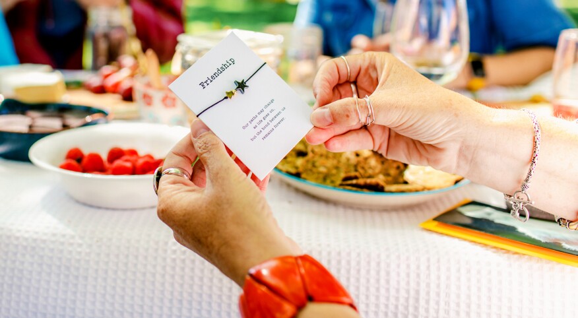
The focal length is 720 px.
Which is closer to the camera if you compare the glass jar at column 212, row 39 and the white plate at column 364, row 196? white plate
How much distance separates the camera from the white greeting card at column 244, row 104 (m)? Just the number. 0.688
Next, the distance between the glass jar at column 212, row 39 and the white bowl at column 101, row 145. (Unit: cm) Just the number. 20.9
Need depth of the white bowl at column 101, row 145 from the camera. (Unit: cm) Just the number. 91.5
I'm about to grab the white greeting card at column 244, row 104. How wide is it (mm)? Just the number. 81
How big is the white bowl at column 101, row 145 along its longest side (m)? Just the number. 0.189
